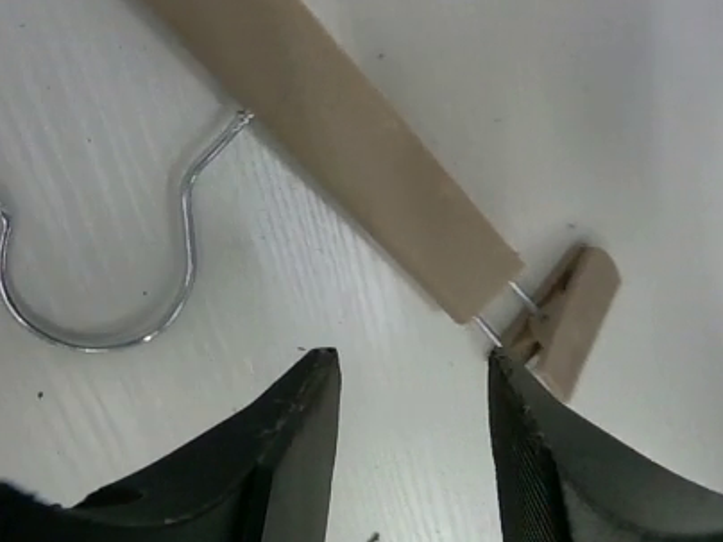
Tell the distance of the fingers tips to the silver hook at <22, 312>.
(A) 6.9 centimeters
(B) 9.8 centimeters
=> B
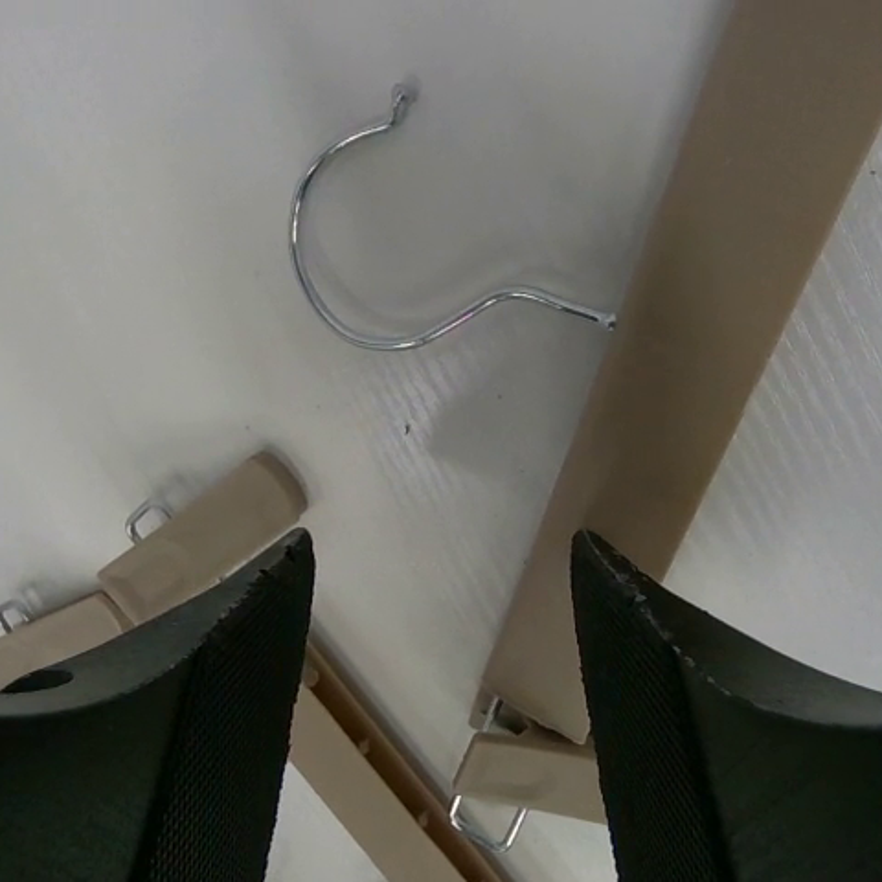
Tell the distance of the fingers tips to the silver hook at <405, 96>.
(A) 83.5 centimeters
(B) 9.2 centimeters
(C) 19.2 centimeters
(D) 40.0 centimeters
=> B
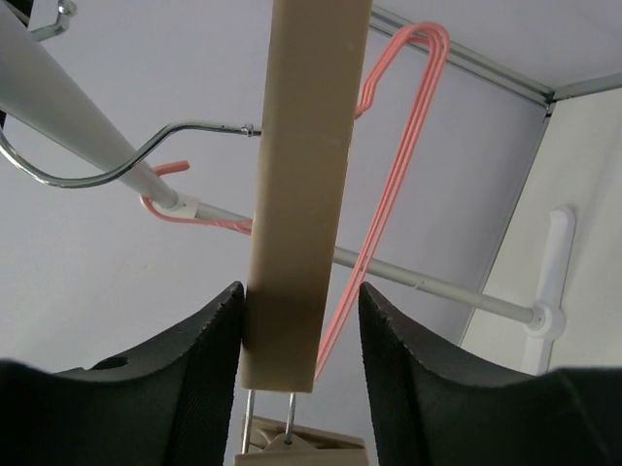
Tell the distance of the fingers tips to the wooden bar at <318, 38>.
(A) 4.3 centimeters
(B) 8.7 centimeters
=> B
